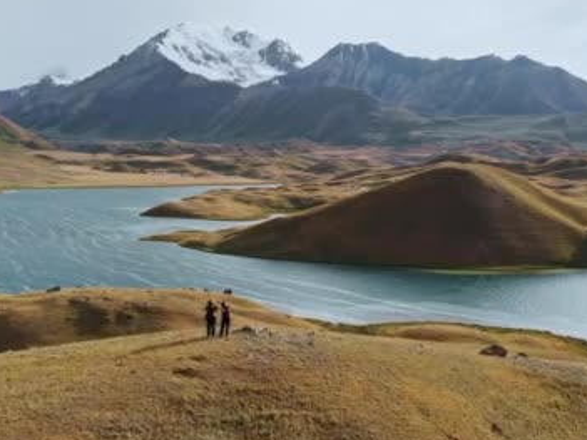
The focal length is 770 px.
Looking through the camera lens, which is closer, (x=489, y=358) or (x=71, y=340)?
(x=489, y=358)

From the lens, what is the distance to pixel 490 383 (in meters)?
49.8

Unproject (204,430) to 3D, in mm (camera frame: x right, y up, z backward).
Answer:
(-4482, -10669, -38258)

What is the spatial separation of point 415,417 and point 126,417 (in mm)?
15818

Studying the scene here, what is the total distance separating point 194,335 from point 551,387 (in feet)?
79.1

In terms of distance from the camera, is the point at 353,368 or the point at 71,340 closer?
the point at 353,368

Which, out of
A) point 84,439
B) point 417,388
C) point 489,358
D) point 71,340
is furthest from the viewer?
point 71,340

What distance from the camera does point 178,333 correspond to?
55626mm

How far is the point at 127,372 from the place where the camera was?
43827mm

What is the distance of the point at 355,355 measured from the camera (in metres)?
48.8

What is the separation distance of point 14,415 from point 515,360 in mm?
35786

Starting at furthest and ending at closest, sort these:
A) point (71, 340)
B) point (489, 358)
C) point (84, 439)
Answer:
point (71, 340), point (489, 358), point (84, 439)

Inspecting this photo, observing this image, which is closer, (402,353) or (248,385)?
(248,385)

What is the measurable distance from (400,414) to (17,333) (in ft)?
155

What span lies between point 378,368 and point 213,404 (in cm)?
1183

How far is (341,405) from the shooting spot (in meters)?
41.8

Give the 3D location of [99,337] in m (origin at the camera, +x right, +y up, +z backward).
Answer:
(-19.58, -11.85, -75.87)

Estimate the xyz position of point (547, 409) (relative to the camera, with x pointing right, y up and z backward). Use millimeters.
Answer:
(15679, -11736, -48521)

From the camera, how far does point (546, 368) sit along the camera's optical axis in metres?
55.3

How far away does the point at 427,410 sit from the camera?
43.7m

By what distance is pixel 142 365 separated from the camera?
4495 cm

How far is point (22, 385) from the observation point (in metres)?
42.3

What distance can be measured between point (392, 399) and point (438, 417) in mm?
2731
